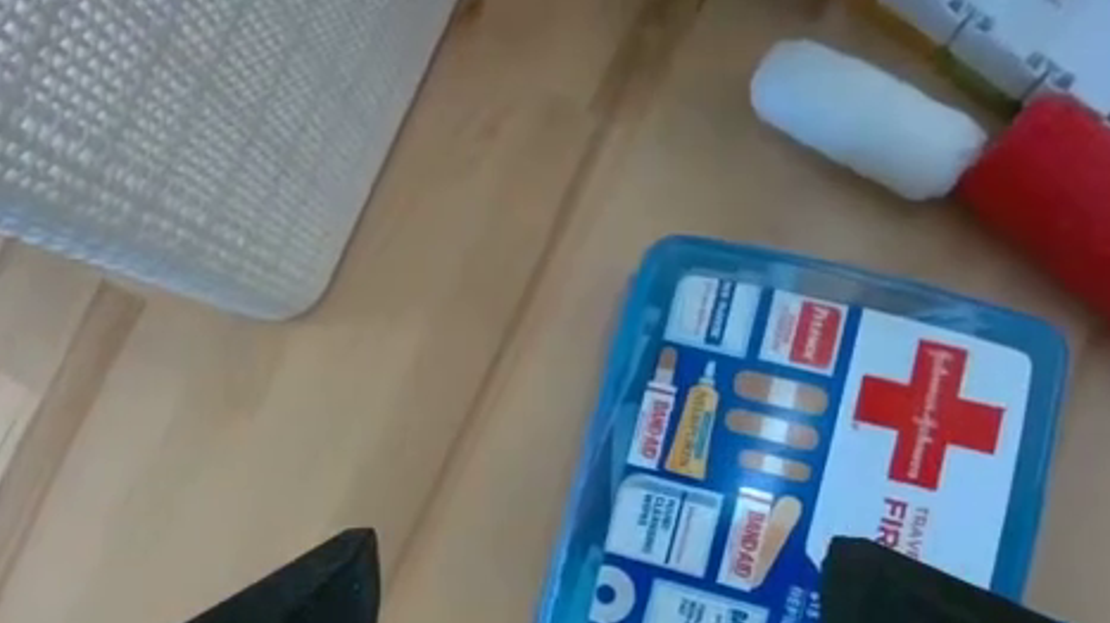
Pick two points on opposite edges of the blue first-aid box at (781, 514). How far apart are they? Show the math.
True span ≈ 13.6 cm
Edge pixels: (582, 461), (1025, 579)
Apparent span = √((1025 − 582)² + (579 − 461)²) = 458 px
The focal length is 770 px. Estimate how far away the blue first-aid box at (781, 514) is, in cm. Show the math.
Depth = focal length × true span / apparent span = 770 × 13.6 / 458 = 22.9 cm
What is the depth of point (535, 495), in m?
0.29
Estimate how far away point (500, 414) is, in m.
0.29
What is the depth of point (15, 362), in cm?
31.5
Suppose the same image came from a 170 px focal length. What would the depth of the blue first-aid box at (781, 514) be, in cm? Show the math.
Depth = focal length × true span / apparent span = 170 × 13.6 / 458 = 5.0 cm
